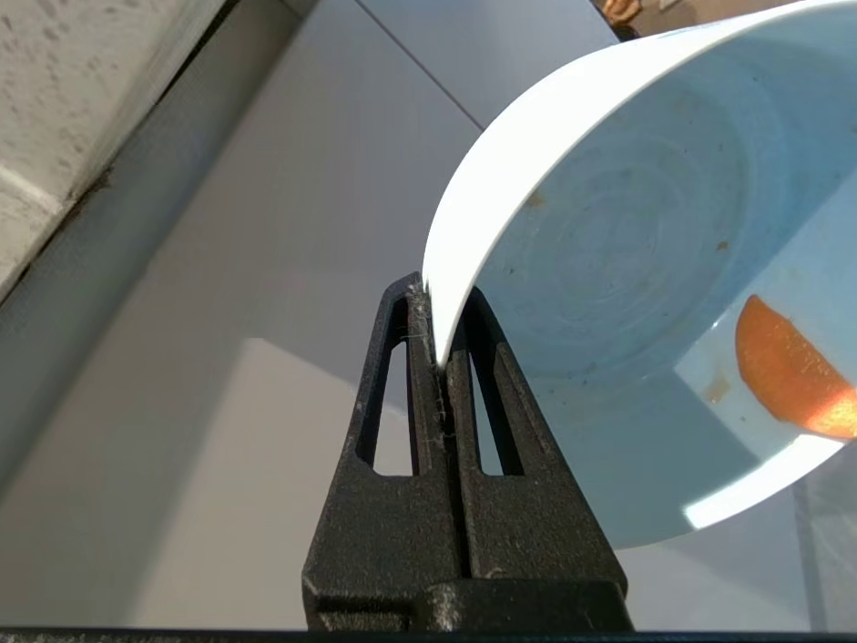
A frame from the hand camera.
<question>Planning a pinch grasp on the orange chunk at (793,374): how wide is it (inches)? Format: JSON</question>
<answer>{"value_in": 0.8}</answer>
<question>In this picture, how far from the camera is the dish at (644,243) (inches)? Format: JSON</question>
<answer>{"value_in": 6.6}</answer>
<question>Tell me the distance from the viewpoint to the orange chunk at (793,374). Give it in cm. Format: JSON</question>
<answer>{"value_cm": 16.0}</answer>
